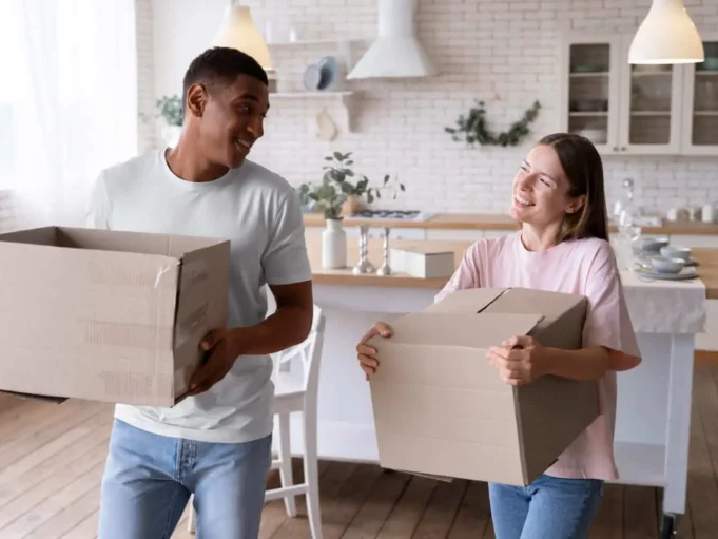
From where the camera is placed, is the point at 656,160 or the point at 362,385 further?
the point at 656,160

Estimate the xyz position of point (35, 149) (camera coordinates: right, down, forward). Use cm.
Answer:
(-180, -67, 510)

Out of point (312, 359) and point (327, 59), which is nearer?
point (312, 359)

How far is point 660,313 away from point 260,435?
194 centimetres

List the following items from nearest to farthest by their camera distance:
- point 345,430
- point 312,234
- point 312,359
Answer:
point 312,359, point 345,430, point 312,234

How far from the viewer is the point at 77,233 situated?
5.45 feet

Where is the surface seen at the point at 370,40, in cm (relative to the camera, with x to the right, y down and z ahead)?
(8, -162, 645)

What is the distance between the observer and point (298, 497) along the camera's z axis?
3603 mm

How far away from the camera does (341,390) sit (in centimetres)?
384

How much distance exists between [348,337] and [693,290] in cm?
138

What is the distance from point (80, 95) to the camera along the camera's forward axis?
5.52 metres

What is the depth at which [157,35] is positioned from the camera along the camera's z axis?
6797mm

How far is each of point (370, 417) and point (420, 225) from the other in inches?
91.2

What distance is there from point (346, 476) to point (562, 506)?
2.22 metres

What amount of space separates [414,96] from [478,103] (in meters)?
0.45

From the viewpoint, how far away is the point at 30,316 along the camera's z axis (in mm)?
1440

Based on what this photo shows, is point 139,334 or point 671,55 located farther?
point 671,55

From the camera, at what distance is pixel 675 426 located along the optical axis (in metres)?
3.21

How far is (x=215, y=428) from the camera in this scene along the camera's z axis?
5.44 feet

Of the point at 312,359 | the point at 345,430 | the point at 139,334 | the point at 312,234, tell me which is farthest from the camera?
the point at 312,234

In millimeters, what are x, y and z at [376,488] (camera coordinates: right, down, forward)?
(72, 885, 3685)

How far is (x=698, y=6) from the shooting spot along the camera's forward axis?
586 cm

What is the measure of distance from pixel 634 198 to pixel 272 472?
3.50 metres
